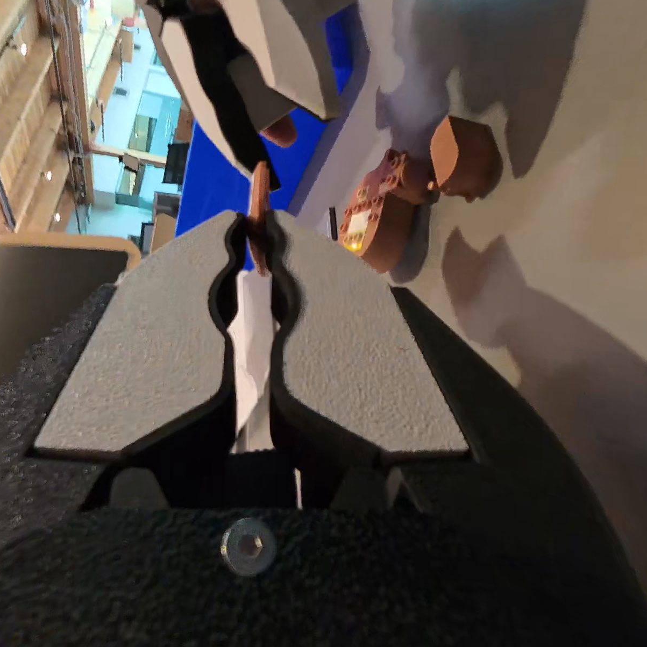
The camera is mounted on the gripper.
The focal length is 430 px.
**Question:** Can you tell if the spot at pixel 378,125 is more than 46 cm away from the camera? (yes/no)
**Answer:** no

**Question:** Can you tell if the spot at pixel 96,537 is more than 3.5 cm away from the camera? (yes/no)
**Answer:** yes

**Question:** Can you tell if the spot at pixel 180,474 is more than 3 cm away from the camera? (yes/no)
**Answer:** yes

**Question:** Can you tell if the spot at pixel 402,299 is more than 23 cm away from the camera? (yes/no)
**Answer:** no

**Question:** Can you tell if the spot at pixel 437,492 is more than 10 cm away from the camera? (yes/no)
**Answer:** no

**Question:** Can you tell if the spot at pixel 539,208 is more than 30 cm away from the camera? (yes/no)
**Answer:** no

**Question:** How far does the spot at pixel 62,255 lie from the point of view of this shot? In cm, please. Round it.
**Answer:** 58

